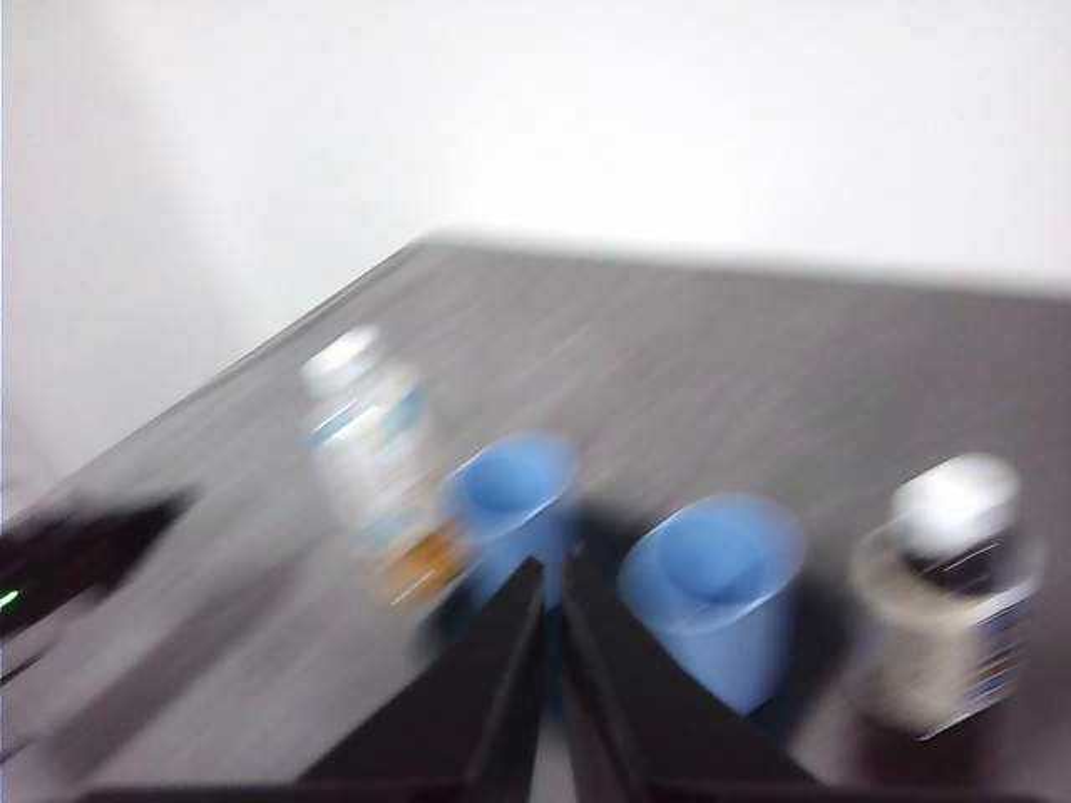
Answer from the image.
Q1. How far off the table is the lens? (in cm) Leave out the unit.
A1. 44.3

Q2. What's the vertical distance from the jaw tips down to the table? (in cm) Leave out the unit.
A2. 34.6

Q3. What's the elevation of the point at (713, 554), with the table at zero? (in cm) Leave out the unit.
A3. 7.3

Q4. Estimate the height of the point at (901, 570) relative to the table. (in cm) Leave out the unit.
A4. 16.5

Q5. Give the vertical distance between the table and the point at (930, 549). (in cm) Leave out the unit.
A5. 17.9

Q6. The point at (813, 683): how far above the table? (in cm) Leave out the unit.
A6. 0.0

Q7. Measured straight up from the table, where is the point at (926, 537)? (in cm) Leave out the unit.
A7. 18.4

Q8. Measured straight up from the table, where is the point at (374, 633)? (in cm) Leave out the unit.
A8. 0.0

